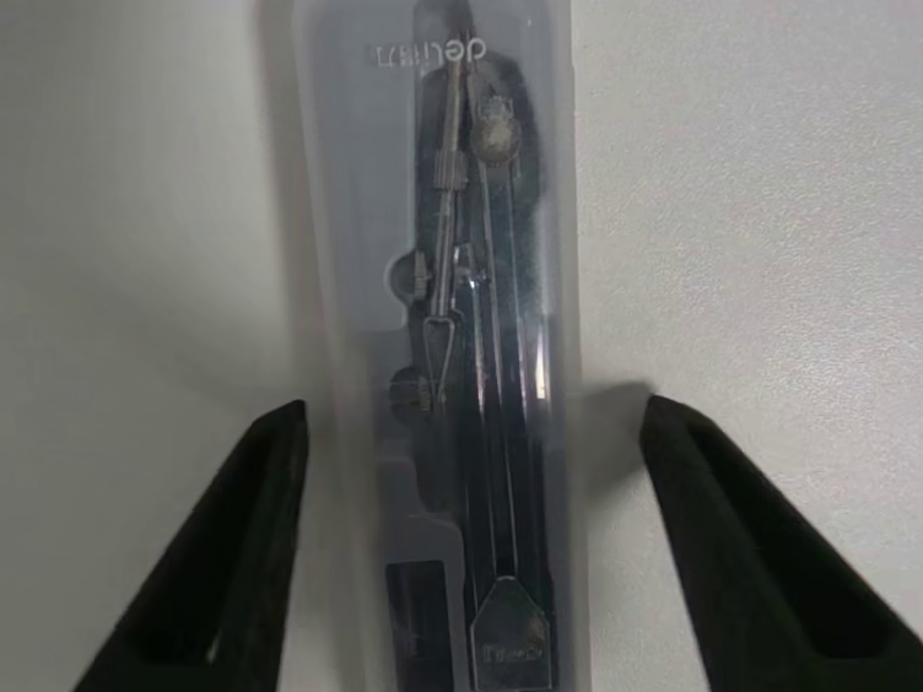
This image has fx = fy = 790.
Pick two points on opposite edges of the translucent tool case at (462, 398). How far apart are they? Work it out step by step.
True span ~ 3.6 cm
Edges: (335, 405), (569, 393)
Span in the image = sqrt((569 - 335)**2 + (405 - 393)**2) = 234 px
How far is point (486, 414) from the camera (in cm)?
12.1
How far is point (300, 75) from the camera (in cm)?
11.5
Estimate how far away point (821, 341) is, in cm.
12.8
